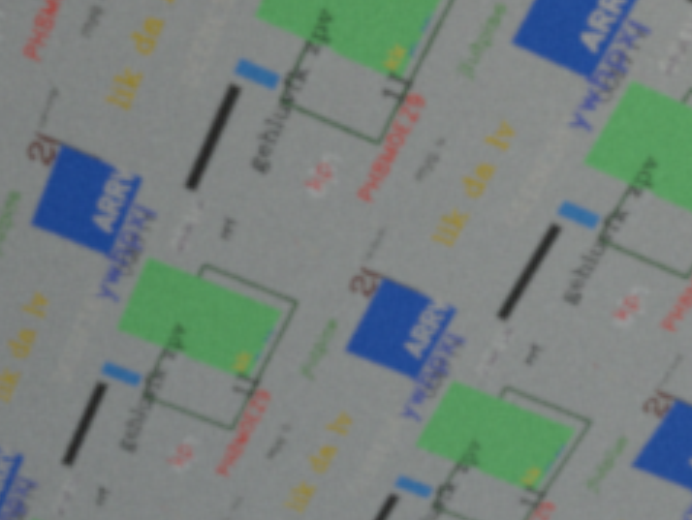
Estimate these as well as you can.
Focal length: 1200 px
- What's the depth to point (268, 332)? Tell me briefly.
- The distance between the lens and point (268, 332) is 31.1cm.
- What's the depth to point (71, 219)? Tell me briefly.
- The distance between the lens and point (71, 219) is 29.5cm.
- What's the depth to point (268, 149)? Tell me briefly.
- The distance between the lens and point (268, 149) is 29.3cm.
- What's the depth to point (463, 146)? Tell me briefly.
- The distance between the lens and point (463, 146) is 29.7cm.
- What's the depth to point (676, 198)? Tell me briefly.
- The distance between the lens and point (676, 198) is 30.7cm.
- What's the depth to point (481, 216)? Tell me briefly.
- The distance between the lens and point (481, 216) is 30.4cm.
